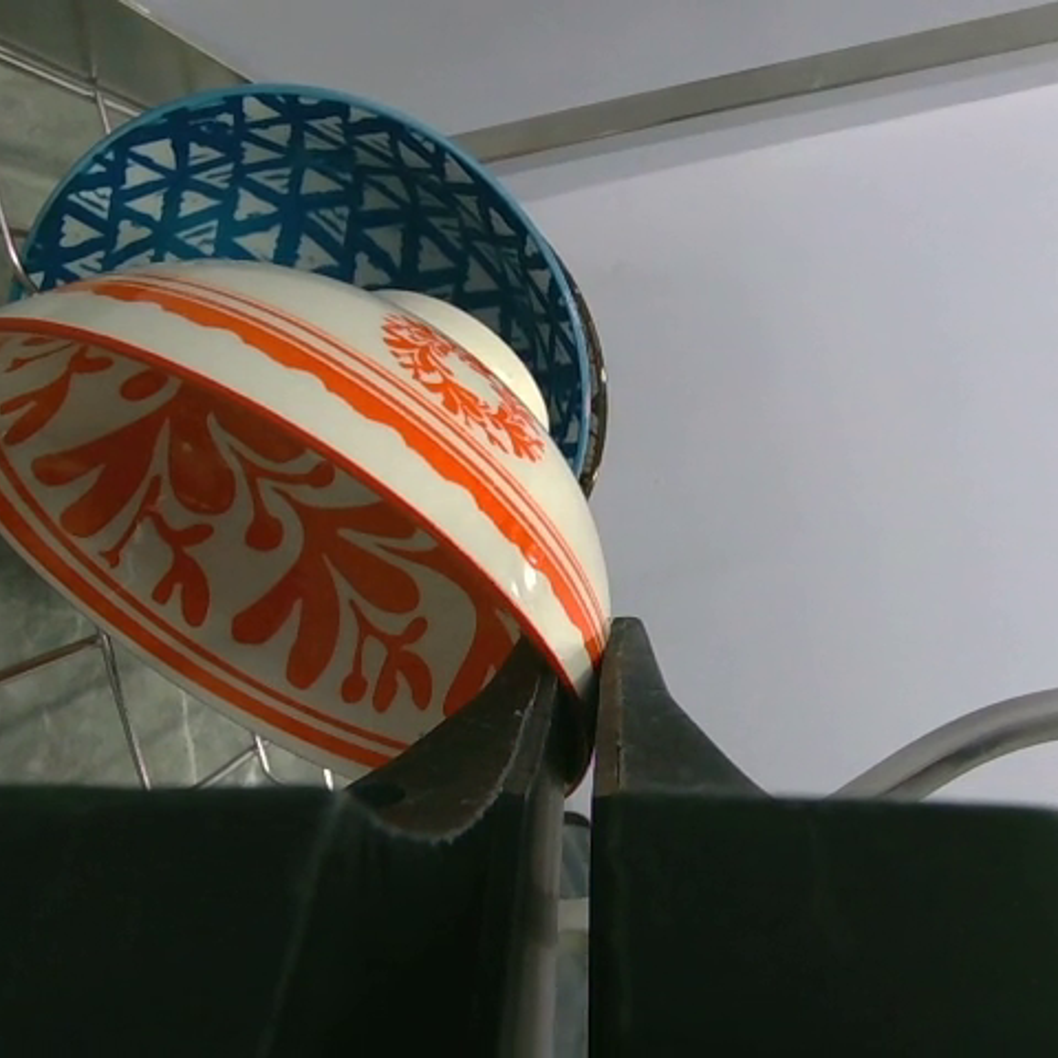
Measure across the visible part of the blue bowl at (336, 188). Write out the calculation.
Physical size ≈ 10.7 cm
Opposite edges: (85, 154), (578, 322)
Apparent size = √((578 − 85)² + (322 − 154)²) = 521 px
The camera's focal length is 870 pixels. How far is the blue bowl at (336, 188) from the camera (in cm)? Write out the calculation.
Depth = focal length × physical size ÷ apparent size = 870 × 10.7 ÷ 521 = 17.9 cm
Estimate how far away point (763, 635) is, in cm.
65.4
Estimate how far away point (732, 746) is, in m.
0.669
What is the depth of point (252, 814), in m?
0.033
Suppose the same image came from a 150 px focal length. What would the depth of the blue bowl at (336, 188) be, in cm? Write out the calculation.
Depth = focal length × physical size ÷ apparent size = 150 × 10.7 ÷ 521 = 3.1 cm
